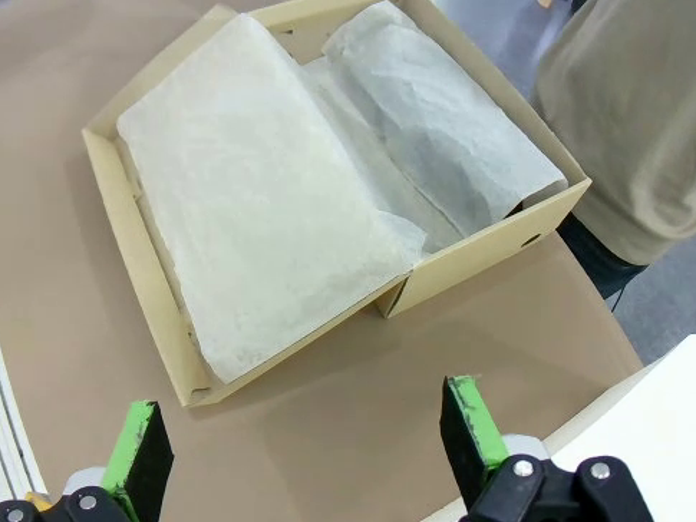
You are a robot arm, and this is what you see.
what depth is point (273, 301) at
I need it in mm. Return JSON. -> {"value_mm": 435}
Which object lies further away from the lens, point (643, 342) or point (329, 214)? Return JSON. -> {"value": "point (643, 342)"}
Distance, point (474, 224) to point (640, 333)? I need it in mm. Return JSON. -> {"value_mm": 1248}
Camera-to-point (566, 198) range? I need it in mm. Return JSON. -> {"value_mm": 457}
